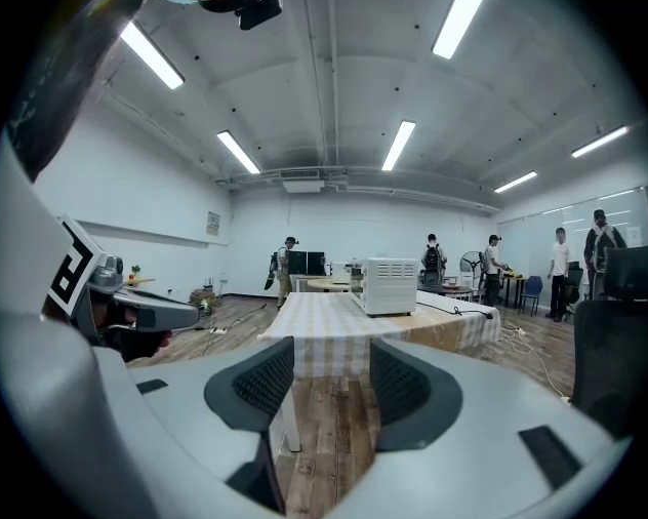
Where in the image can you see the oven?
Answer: (391,284)
